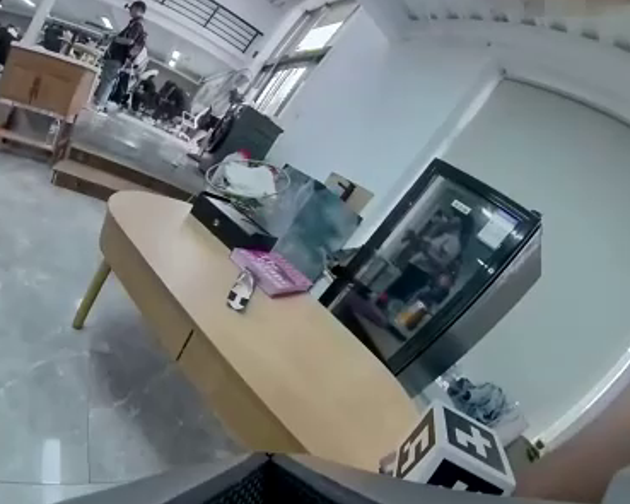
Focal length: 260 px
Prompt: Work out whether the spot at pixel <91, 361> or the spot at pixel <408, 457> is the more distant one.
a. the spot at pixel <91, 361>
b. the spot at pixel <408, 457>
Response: a

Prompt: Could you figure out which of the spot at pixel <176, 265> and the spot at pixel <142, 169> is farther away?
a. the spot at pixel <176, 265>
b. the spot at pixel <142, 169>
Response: b

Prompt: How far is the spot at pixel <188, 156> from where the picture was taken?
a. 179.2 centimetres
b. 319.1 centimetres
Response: b

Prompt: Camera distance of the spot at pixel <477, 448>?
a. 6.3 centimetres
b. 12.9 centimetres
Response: b

